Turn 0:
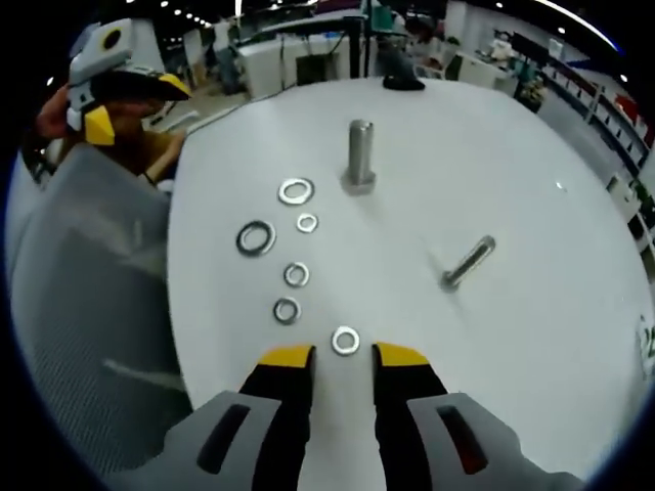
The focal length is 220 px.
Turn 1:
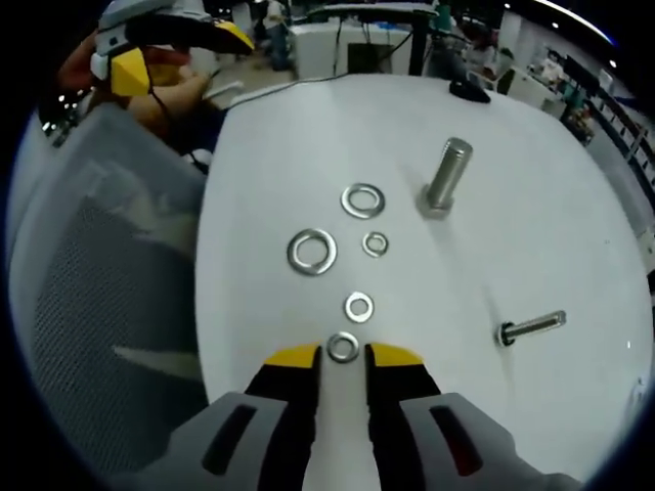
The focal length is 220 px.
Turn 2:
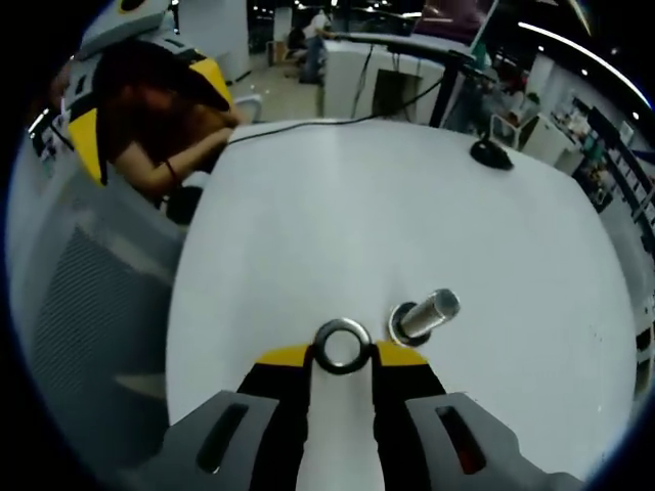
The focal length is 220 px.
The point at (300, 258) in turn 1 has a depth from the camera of 15.1 centimetres.
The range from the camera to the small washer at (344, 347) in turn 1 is 12.3 centimetres.
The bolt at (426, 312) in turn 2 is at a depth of 10.7 centimetres.
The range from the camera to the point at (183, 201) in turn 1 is 18.9 centimetres.
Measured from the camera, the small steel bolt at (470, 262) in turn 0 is 11.5 centimetres away.
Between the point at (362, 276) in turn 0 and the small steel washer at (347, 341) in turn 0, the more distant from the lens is the point at (362, 276) in turn 0.
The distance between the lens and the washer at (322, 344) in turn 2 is 12.6 centimetres.
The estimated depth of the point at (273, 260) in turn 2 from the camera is 18.5 centimetres.
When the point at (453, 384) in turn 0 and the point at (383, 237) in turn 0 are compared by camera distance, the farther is the point at (383, 237) in turn 0.
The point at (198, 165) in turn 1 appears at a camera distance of 40.7 centimetres.
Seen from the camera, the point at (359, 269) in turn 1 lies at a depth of 14.6 centimetres.
